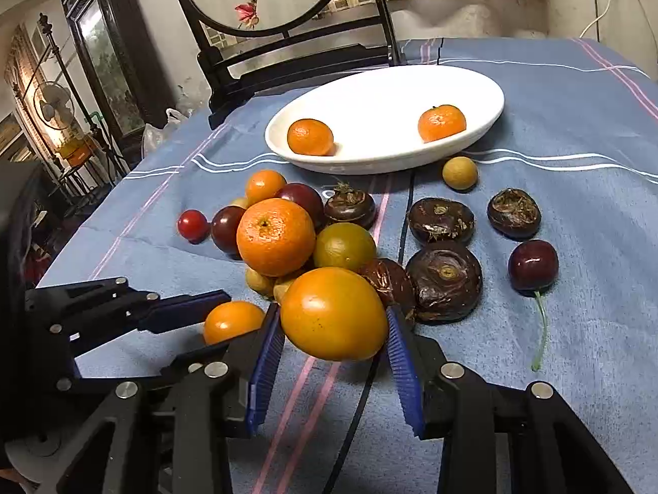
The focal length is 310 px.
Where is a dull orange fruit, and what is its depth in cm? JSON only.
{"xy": [276, 230], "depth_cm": 16.0}
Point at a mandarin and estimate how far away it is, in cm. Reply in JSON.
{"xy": [309, 137], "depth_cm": 27.1}
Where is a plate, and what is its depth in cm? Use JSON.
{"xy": [371, 112], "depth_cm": 35.1}
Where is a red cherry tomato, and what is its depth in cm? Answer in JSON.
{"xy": [192, 225], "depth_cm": 26.3}
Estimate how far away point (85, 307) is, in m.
0.12
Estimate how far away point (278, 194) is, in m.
0.22
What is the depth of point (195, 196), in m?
0.34
